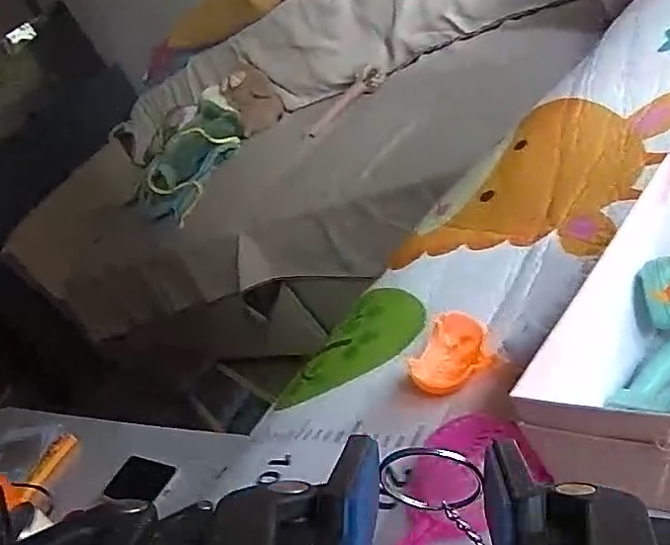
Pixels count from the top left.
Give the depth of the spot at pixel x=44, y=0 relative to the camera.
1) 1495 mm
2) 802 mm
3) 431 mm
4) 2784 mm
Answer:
4
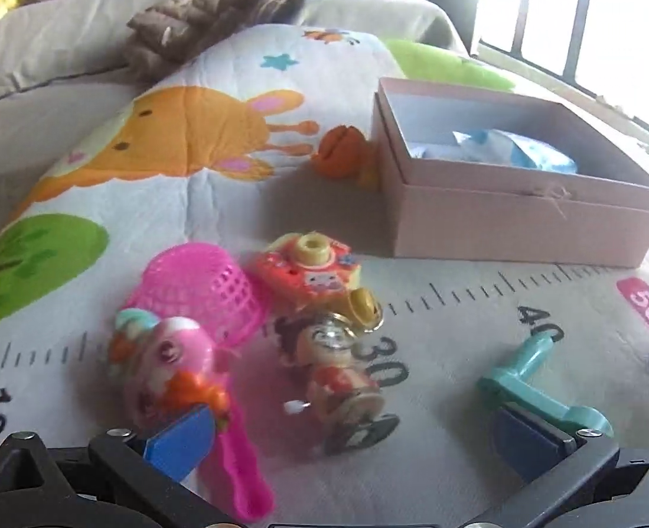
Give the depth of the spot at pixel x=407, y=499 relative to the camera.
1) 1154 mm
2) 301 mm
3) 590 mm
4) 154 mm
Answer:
4
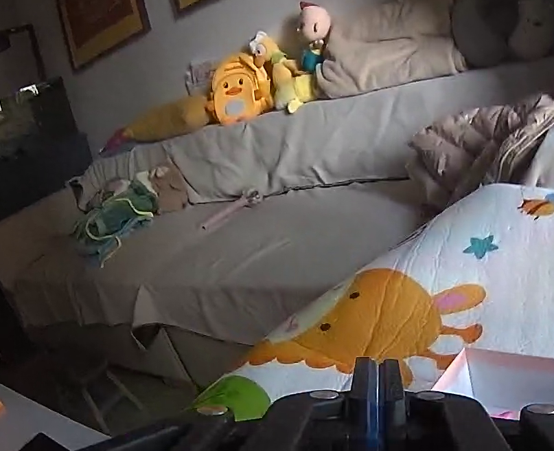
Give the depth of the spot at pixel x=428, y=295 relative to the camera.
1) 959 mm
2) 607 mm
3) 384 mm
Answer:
2
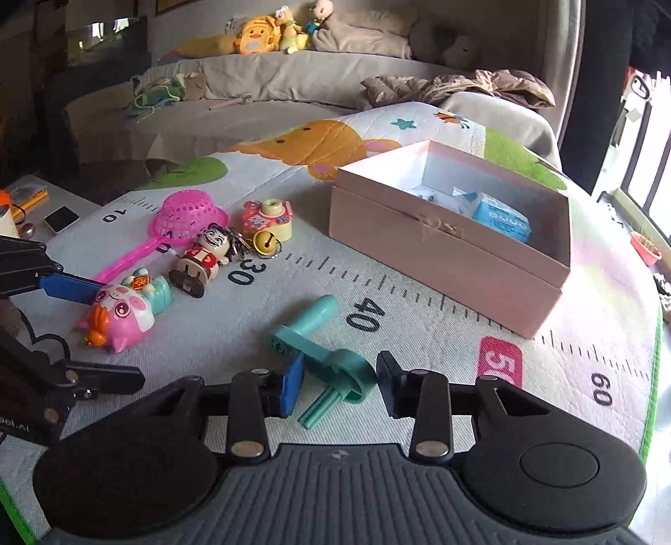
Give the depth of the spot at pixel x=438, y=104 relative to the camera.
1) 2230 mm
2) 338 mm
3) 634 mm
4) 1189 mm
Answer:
3
